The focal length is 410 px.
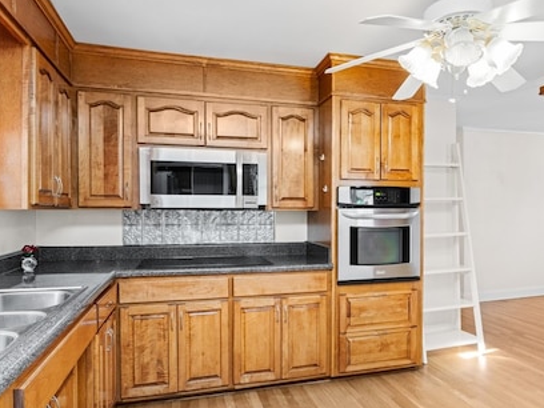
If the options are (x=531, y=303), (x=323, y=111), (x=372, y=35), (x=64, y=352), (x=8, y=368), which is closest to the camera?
(x=8, y=368)

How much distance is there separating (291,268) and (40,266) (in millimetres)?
1801

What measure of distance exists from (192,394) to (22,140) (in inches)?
74.2

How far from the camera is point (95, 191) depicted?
303cm

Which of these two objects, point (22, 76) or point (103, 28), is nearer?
point (22, 76)

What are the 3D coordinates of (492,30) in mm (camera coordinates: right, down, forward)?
(962, -756, 1718)

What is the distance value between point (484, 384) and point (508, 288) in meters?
3.18

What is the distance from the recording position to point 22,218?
3.00 metres

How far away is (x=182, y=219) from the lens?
342 cm

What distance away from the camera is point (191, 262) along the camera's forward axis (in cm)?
317

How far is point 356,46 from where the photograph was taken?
2847 millimetres

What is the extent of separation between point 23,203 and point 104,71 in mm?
1271

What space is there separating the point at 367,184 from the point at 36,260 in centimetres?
240

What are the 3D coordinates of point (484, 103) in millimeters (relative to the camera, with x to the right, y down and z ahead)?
(2250, -1062, 4174)

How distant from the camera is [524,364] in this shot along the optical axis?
3.24 metres

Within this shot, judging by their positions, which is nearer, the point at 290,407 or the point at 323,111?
the point at 290,407

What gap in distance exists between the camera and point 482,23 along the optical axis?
5.48 ft

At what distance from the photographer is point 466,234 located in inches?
144

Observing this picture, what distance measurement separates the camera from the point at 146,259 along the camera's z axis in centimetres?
331

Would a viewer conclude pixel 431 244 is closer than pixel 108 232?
No

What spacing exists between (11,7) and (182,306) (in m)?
1.87

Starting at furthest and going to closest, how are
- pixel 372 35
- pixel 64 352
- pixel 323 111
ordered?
pixel 323 111 > pixel 372 35 > pixel 64 352

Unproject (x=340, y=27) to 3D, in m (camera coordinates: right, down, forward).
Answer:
(0.44, -1.11, 2.55)
